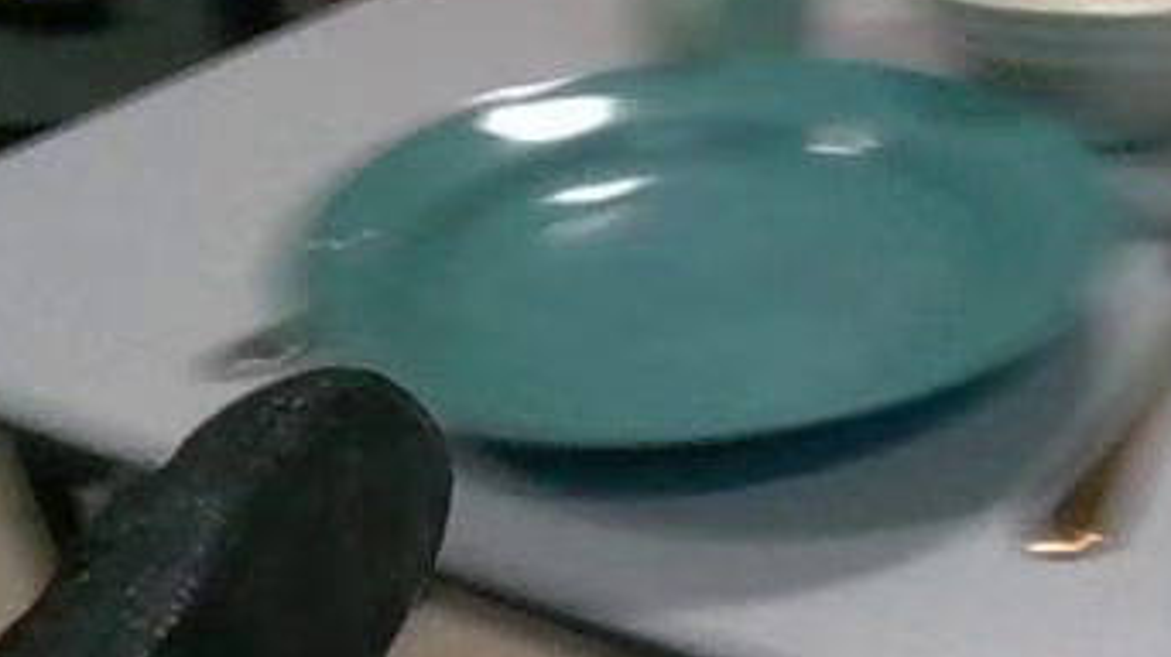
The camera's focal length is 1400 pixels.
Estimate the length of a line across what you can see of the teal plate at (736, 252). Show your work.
Real size ≈ 22.9 cm
Opposite edges: (290, 303), (1120, 209)
Apparent size = sqrt((1120 - 290)^2 + (303 - 209)^2) = 835 px
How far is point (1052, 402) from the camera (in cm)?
36.6
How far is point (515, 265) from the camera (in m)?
0.429
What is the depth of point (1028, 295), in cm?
36.9
